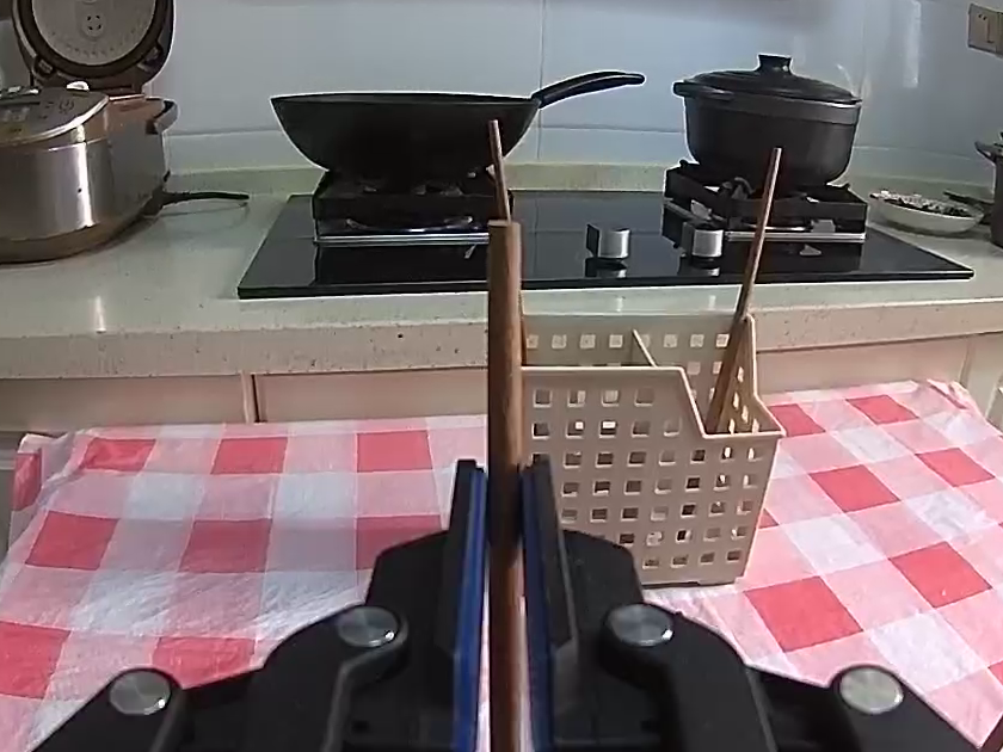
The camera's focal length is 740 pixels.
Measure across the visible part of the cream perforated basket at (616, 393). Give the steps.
Physical size ≈ 15.9 cm
Edges: (651, 319), (651, 584)
Size in pixels = 584 − 319 = 265 px
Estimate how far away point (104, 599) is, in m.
0.370
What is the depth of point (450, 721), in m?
0.068
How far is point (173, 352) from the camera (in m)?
0.540
